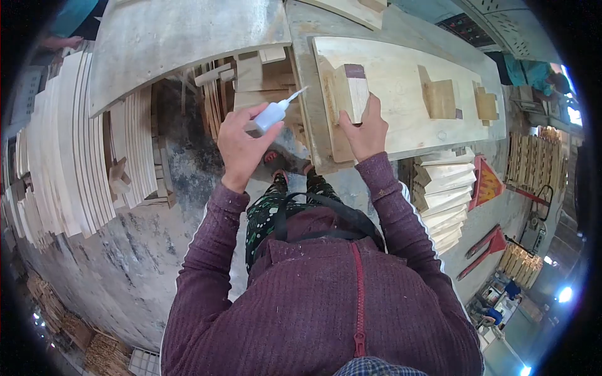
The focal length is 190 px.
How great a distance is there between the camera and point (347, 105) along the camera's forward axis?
0.998ft

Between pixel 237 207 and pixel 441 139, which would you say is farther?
pixel 441 139

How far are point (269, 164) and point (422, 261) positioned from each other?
1.050 meters

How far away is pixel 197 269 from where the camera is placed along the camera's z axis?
0.276 meters

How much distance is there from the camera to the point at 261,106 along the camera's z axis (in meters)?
0.294

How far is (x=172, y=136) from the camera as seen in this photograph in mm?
1066

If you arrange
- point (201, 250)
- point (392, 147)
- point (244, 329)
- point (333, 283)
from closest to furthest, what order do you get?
1. point (244, 329)
2. point (333, 283)
3. point (201, 250)
4. point (392, 147)

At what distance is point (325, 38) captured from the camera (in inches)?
12.71

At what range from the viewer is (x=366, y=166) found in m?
0.308

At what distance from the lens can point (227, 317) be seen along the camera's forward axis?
6.06 inches

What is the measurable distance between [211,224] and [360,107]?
0.318m

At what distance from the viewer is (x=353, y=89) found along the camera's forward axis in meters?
0.280

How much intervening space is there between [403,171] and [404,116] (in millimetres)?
1105

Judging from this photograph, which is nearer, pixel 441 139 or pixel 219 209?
pixel 219 209

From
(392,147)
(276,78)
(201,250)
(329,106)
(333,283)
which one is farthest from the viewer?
(276,78)

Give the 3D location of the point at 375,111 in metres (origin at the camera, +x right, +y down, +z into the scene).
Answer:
(0.135, -0.131, 0.283)

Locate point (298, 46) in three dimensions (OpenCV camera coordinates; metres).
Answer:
(0.008, -0.320, 0.345)

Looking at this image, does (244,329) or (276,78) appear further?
(276,78)

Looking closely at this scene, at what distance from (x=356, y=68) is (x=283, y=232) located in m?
0.315

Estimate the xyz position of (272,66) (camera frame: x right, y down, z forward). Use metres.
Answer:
(-0.072, -0.405, 0.535)

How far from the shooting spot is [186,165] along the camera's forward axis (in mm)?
1130

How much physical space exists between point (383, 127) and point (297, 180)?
98.6 cm

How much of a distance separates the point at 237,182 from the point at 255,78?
39.6 cm
